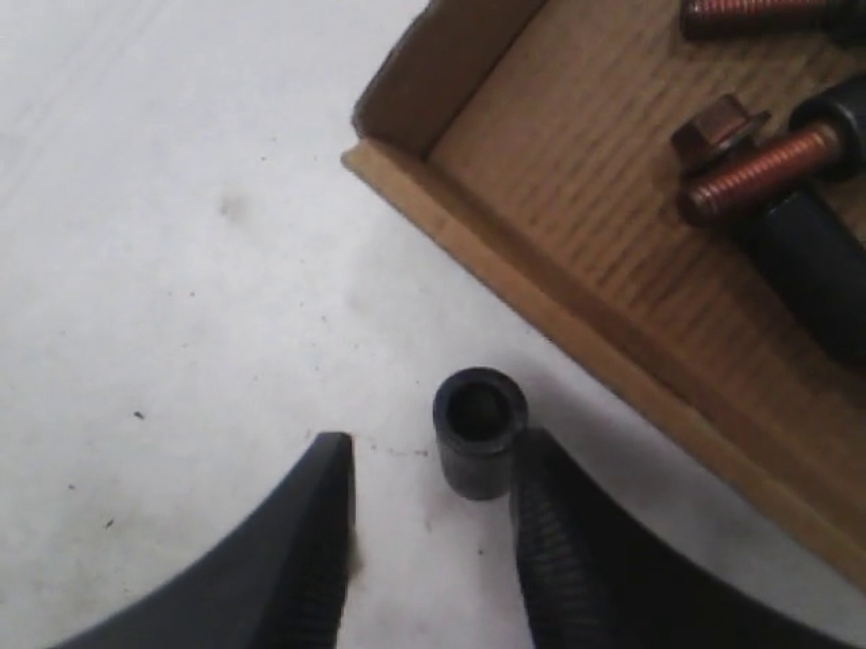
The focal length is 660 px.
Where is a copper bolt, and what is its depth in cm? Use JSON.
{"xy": [762, 175], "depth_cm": 12.5}
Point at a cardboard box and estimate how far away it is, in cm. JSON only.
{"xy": [516, 122], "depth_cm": 15.3}
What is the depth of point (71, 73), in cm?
16.8
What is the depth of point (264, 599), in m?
0.067
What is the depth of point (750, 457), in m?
0.110
